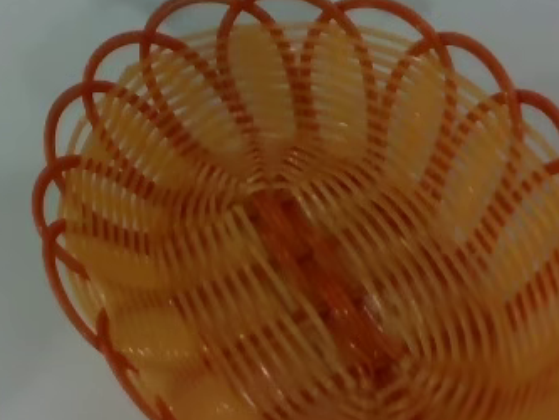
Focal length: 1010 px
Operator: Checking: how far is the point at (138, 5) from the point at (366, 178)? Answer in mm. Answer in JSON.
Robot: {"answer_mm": 158}
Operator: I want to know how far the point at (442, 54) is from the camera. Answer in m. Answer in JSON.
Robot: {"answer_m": 0.297}
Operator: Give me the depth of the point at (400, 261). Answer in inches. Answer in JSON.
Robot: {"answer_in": 11.8}
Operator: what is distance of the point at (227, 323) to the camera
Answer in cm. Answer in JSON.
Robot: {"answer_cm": 29.6}
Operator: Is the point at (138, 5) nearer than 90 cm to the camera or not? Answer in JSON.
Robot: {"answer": true}
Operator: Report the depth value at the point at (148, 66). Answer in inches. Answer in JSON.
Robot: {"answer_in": 12.4}
